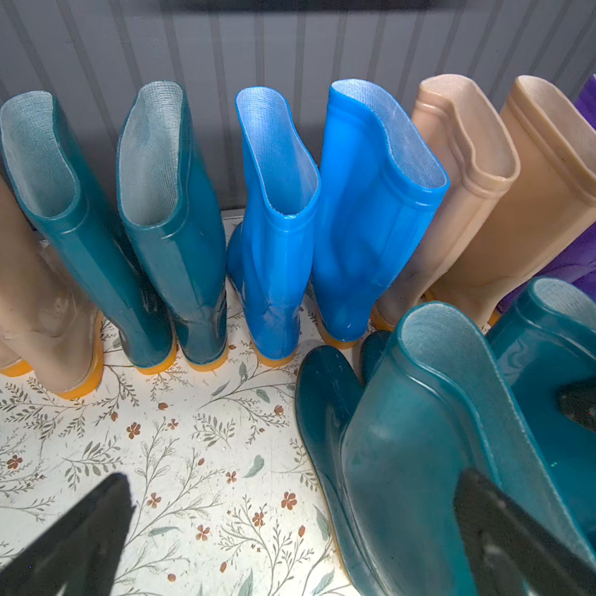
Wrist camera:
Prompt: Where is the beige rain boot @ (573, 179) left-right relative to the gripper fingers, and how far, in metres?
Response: right: 0.231 m

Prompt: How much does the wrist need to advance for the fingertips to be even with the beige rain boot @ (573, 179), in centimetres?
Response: approximately 22.0 cm

